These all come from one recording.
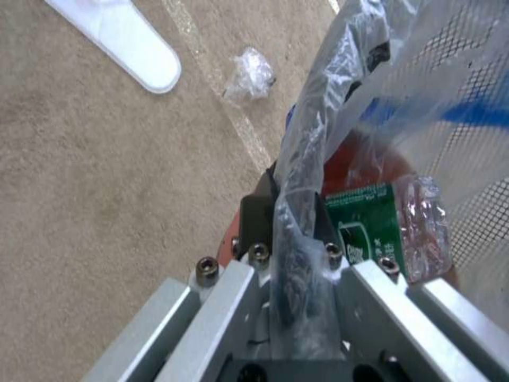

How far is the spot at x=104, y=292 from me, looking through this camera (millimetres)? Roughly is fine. 348 mm
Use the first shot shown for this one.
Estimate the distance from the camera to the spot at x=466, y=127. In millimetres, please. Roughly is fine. 168 mm
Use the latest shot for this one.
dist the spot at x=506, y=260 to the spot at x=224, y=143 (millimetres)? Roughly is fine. 412 mm
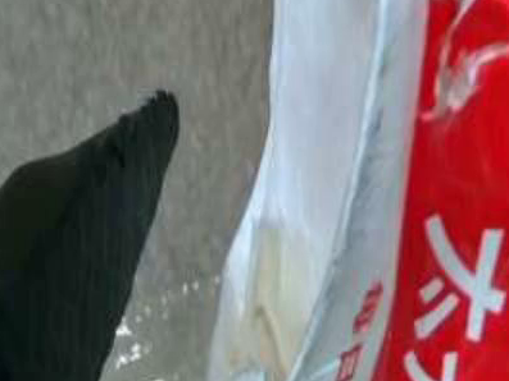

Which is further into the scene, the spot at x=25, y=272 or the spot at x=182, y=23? the spot at x=182, y=23
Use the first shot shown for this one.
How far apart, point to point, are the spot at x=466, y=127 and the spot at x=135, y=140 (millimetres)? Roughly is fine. 409 mm
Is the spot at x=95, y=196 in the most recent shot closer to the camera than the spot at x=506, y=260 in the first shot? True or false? true
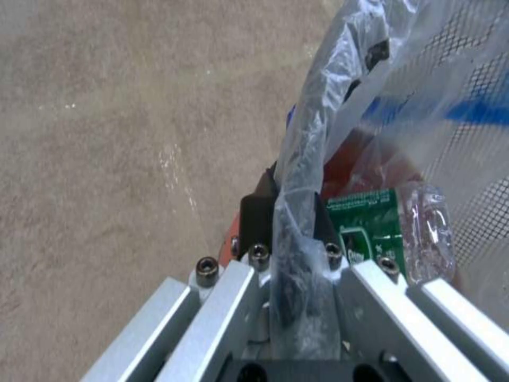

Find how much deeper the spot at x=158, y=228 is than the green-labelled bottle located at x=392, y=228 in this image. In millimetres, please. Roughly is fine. 267 mm
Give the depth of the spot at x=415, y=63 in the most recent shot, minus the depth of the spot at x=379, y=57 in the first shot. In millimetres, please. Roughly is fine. 25 mm
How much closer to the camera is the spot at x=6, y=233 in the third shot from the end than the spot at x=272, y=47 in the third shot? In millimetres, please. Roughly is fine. 345 mm
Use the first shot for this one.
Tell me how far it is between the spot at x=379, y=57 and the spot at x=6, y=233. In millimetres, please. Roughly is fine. 412 mm
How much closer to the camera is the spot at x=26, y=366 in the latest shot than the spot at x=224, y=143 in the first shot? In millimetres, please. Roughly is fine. 164 mm
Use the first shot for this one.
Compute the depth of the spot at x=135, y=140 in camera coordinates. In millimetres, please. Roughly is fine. 411 mm
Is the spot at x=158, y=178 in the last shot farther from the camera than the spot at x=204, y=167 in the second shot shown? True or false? true
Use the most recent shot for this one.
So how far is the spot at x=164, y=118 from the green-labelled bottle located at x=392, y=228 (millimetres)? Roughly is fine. 458 mm
